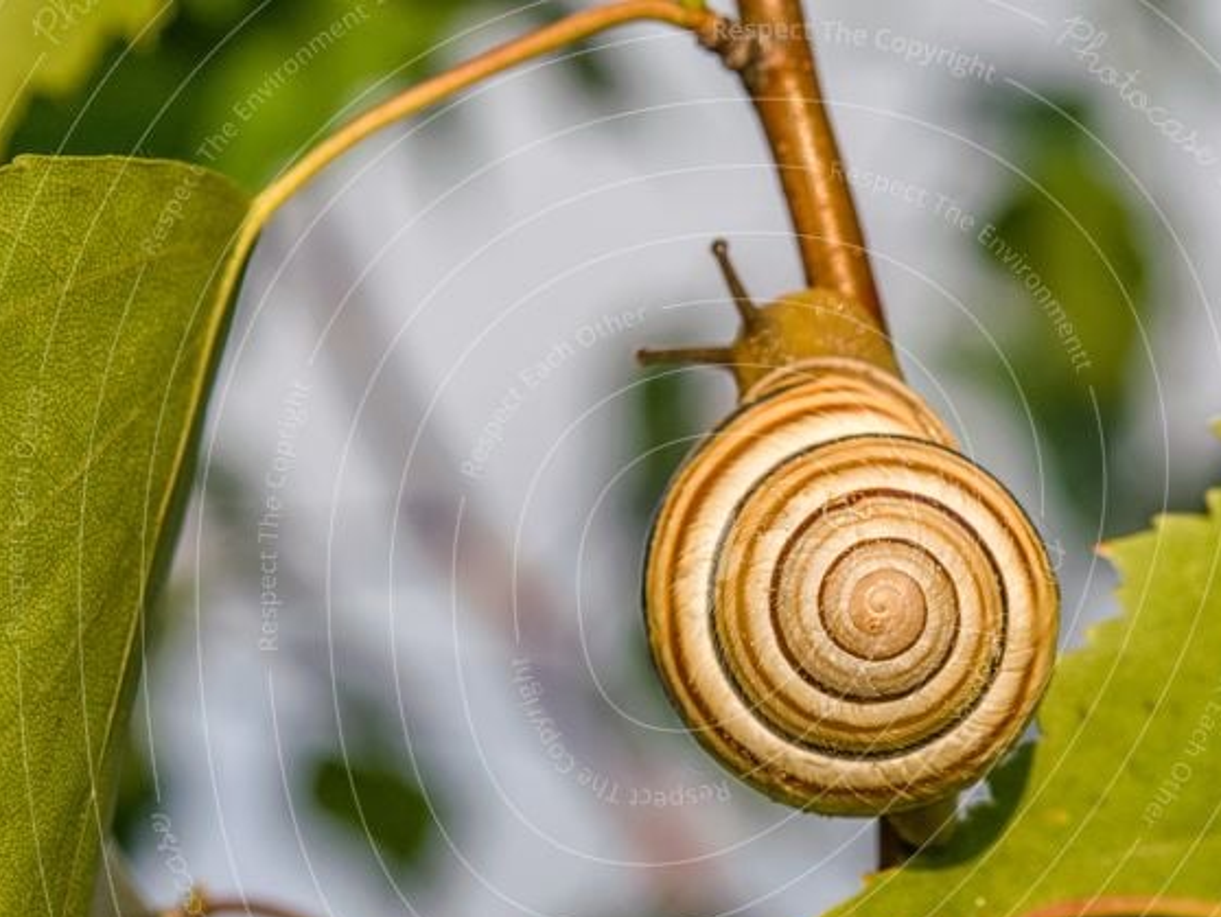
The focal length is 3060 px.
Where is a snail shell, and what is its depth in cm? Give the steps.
Location: (845, 596)
Edge pixels: (762, 381), (928, 802)
Span in pixels = √((928 − 762)² + (802 − 381)²) = 453 px
Real span ≈ 2.1 cm
Depth = focal length × real span / span in pixels = 3060 × 2.1 / 453 = 14.2 cm
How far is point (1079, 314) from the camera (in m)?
0.211
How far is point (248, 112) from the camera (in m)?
0.188
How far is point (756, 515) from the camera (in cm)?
14.1
